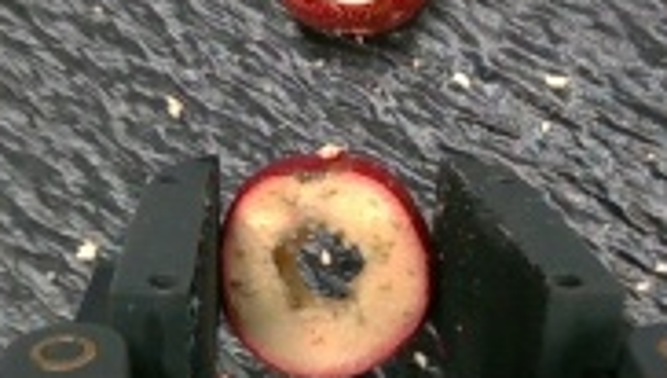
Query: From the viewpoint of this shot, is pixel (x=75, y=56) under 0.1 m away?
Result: nope
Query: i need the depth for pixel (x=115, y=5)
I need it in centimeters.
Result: It's roughly 16.1 cm from the lens.
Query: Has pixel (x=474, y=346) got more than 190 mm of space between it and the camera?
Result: nope
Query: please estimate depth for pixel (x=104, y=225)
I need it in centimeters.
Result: I'd say 15.8 cm.
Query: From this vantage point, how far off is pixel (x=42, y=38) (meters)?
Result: About 0.161 m from the camera.
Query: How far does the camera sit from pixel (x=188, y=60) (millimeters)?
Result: That's 159 mm.
